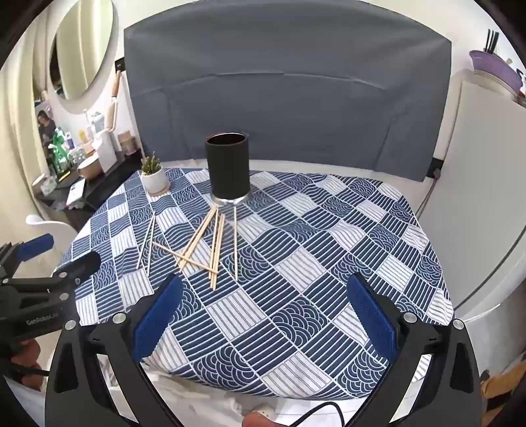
1. With the gripper opened to 20 cm, will the black cylindrical holder fit between the fingers? Yes or no?
yes
2. What is the distance between the camera and the black cylindrical holder, in cm? Tell me briefly.
From where the picture was taken, the black cylindrical holder is about 43.1 cm away.
3. Tell me how far into the scene the small potted cactus sits, measured from the camera. (Unit: cm) Tell me briefly.
The small potted cactus sits 52.3 cm from the camera.
4. What's the range from the camera to the chopstick @ (190, 261), in cm? Tell me briefly.
Relative to the camera, the chopstick @ (190, 261) sits at a depth of 37.4 cm.
5. What distance is there between the black cylindrical holder @ (227, 150) and the small potted cactus @ (154, 178), in cm? Tell me briefly.
From the black cylindrical holder @ (227, 150) to the small potted cactus @ (154, 178) it is 25.6 cm.
